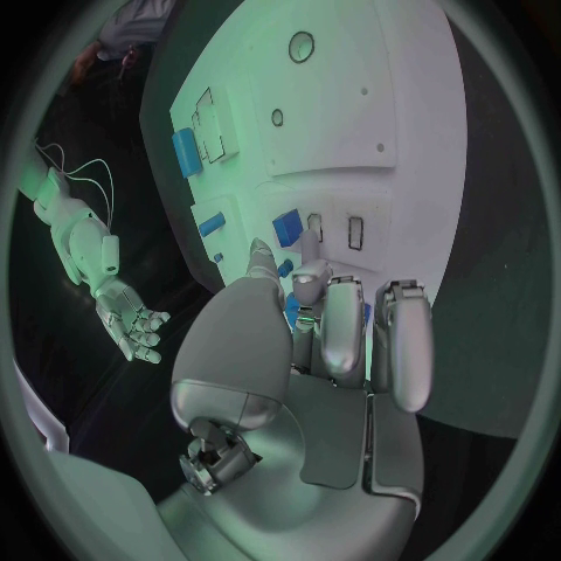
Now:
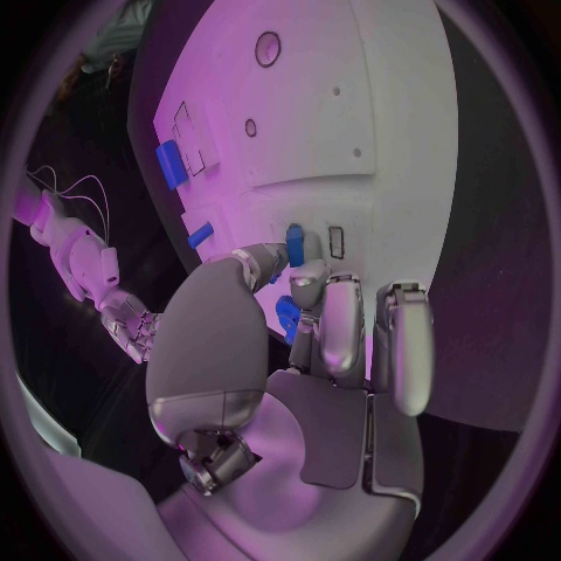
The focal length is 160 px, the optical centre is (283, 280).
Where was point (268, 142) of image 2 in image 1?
[294, 132]
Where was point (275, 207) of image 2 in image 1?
[294, 197]
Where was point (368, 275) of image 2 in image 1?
[383, 268]
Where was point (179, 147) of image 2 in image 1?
[196, 136]
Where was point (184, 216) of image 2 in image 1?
[193, 208]
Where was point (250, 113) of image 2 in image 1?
[278, 104]
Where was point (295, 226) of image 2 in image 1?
[314, 216]
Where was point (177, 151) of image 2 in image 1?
[193, 139]
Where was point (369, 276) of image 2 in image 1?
[384, 269]
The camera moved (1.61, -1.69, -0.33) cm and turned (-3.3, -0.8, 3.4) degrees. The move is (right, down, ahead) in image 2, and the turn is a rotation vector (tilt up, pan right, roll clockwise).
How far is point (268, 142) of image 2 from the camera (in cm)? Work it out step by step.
Same point in image 1: (294, 132)
Lens distortion: too large to triangulate
Depth by eye: about 10.5 cm
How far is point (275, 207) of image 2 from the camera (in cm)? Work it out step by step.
Same point in image 1: (294, 197)
Lens distortion: too large to triangulate
Depth by eye: about 14.1 cm
